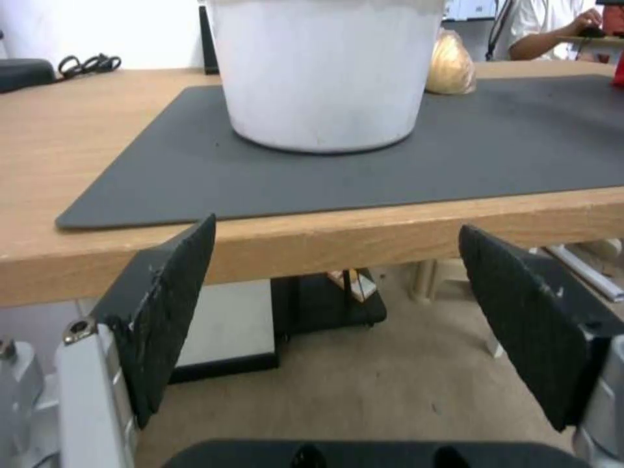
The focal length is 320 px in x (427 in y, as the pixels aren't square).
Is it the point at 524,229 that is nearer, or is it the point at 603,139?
the point at 524,229

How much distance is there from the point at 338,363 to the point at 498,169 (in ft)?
3.107

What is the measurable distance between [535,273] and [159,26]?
839 mm

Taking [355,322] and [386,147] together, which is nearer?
[386,147]

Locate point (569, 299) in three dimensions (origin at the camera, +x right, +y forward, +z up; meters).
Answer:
(0.067, 0.081, -0.013)

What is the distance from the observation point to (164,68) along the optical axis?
0.741m

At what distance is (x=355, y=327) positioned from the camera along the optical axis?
1.255 m

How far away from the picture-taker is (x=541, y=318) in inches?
3.35

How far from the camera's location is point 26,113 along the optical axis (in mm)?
406

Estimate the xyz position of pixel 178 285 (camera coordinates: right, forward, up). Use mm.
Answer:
(-43, 101, -12)

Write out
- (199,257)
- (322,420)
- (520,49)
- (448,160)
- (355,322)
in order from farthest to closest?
(520,49), (355,322), (322,420), (448,160), (199,257)

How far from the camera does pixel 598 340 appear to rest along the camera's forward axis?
72 millimetres

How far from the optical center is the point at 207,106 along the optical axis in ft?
1.376

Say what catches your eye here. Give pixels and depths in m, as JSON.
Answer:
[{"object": "dark grey rectangular mat", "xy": [455, 142], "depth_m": 0.318}]

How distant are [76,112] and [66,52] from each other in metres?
0.423

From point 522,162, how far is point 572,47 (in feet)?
5.763

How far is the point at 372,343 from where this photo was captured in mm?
1201

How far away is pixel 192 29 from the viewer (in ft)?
2.400
